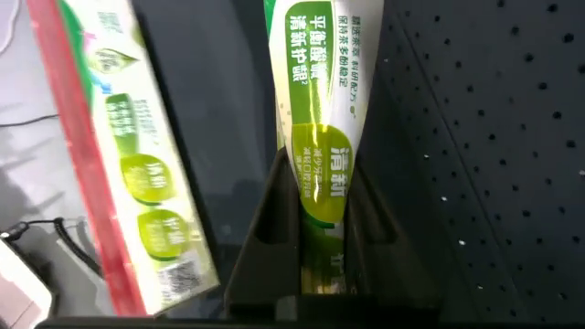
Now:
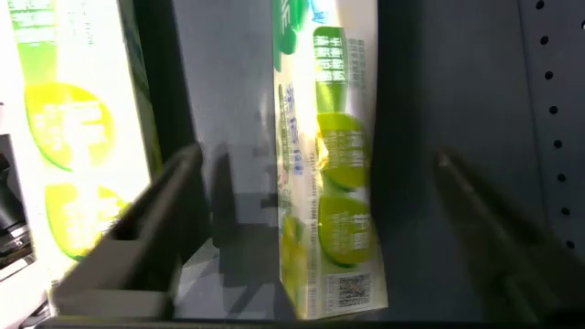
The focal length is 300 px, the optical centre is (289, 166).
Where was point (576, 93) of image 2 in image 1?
[424, 127]
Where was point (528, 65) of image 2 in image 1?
[396, 114]
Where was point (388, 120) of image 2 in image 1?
hidden
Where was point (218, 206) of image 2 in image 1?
[221, 232]
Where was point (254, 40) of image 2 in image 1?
[226, 119]
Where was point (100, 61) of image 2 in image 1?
[159, 140]
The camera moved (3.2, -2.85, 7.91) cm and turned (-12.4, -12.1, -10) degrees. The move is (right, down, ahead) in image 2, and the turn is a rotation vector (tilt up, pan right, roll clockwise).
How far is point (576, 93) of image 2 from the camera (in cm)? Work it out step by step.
Match in image 1: (424, 127)
Lens distortion: small
Corrected for the turn = (424, 127) rotated by (12.4, 12.1, 10) degrees = (531, 83)
Parallax in x = 531 - 576 = -45 px
Pixels from centre = 531 - 289 = 242 px
Depth = (focal length × move right - pixels from centre × move ahead) / parallax = (300 × 3.2 - 242 × 7.91) / (-45) = (960 - 1914.22) / (-45) = -954.22 / (-45) = 21.2 cm
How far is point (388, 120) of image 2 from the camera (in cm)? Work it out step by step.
Match in image 1: hidden, so can't triangulate
Depth ≈ 19.8 cm
